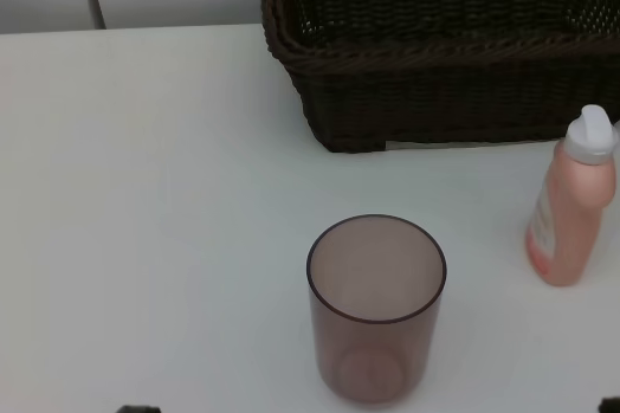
Question: If the robot finishes with the mauve cup near <378, 269> and moves on to the pink bottle near <580, 184>, is its sideways motion in the image to the right or left?
Answer: right

Question: If y increases upward from the bottom of the image, is the y of the pink bottle near <580, 184> minus the y of the mauve cup near <378, 269> positive or negative?
Answer: positive

Question: To bring the mauve cup near <378, 269> toward the pink bottle near <580, 184>, should the gripper drag it leftward in the image?
Answer: no

